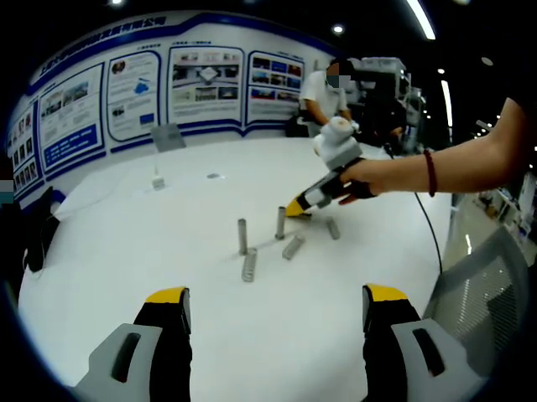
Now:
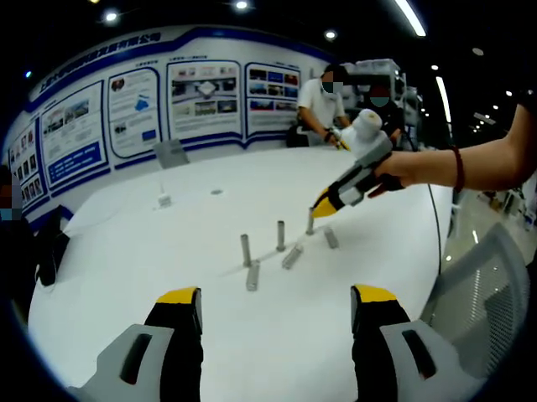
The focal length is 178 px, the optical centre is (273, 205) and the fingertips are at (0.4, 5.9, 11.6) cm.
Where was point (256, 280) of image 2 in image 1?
[252, 270]
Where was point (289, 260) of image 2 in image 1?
[290, 249]
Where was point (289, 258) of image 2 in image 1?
[290, 247]
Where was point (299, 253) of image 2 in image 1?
[301, 243]
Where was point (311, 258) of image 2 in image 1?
[312, 249]
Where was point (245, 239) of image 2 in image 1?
[242, 225]
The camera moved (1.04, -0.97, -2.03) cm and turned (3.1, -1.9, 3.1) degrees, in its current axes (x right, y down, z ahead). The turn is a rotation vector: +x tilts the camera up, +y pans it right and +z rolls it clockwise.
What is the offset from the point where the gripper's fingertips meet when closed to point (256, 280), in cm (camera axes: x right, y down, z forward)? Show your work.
In image 1: (252, 270)
Lens distortion: small
Corrected for the turn = (252, 270) rotated by (-3.1, 1.9, -3.1) degrees = (261, 282)
Parallax in x = 261 - 256 = 5 px, too small to triangulate
Depth ≈ 24.8 cm
Right of the camera ≈ -2.5 cm
Down from the camera ≈ 11.3 cm
Offset = (right, down, depth) - fingertips = (-2.5, 11.3, 24.8) - (0.4, 5.9, 11.6) = (-2.9, 5.4, 13.2) cm
Between the fingers? no
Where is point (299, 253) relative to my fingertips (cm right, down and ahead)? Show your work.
In image 1: (301, 243)
Lens distortion: too large to triangulate
Depth ≈ 29.8 cm
Right of the camera ≈ 4.7 cm
Down from the camera ≈ 8.3 cm
Offset = (right, down, depth) - fingertips = (4.7, 8.3, 29.8) - (0.4, 5.9, 11.6) = (4.3, 2.4, 18.2) cm
Between the fingers? no
